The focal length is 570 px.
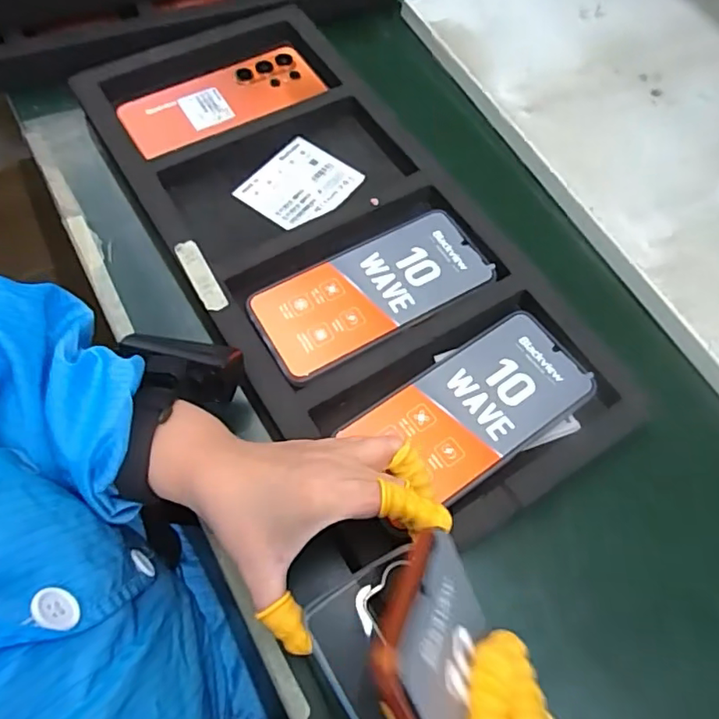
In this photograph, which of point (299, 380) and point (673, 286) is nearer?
point (299, 380)

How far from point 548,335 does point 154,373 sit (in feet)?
0.857

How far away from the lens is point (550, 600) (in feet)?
1.118

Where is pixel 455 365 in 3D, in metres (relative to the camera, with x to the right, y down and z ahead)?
(0.065, 0.004, 0.387)

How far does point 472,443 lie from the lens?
36.3 cm

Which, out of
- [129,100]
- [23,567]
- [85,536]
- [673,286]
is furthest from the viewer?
[129,100]

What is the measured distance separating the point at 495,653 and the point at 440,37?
0.533 m

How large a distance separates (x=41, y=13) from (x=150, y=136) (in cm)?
16.8

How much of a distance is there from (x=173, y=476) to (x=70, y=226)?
0.265 metres

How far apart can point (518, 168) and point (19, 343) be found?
40.0cm

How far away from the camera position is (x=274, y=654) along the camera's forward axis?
0.324 metres

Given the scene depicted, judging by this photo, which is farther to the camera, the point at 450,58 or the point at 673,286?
the point at 450,58

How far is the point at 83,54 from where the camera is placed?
1.688 ft

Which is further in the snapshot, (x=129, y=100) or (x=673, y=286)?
(x=129, y=100)

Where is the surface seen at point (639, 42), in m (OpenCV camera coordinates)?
(0.276, -0.312, 0.565)

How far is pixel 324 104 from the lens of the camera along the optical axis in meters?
0.497

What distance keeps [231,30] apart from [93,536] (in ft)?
1.517

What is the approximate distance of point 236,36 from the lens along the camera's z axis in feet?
1.743

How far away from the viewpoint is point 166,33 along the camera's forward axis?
0.524m

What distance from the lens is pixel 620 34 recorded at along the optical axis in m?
0.571

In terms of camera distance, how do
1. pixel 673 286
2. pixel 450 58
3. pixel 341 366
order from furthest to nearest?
1. pixel 450 58
2. pixel 673 286
3. pixel 341 366

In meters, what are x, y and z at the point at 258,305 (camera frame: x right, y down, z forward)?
(-0.071, -0.038, 0.407)

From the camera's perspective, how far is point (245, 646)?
0.444 meters
